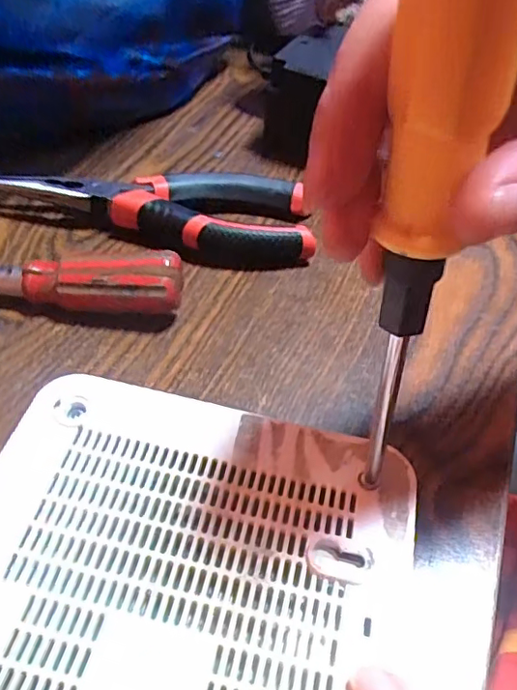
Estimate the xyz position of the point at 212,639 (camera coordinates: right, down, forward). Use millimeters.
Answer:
(-11, 72, 141)

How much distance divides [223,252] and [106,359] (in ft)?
0.250

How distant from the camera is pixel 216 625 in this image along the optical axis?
14.3cm

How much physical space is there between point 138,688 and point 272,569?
42mm

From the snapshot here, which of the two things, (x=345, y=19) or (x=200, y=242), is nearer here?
(x=200, y=242)

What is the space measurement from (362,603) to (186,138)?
0.279 meters

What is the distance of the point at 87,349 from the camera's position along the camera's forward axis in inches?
9.25

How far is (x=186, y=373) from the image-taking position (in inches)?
9.03

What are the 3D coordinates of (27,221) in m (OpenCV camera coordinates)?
(-0.113, -0.060, 0.286)

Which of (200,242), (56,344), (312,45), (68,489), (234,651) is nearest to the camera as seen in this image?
(234,651)

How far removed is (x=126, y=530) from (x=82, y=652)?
0.030 m

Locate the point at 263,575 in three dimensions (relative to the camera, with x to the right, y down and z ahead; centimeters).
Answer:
(0.1, 6.0, 15.1)

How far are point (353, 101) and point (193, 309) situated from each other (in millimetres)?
161

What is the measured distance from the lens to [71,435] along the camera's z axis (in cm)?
17.3

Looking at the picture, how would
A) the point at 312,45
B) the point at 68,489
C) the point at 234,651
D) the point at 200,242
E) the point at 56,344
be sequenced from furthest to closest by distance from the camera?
the point at 312,45, the point at 200,242, the point at 56,344, the point at 68,489, the point at 234,651

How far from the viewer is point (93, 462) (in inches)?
6.61

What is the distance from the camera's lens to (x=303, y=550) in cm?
15.6

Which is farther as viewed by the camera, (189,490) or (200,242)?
(200,242)

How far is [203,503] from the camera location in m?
0.163

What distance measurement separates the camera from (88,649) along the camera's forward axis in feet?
0.449

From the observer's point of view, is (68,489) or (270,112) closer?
(68,489)

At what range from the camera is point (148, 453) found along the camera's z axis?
17.1cm
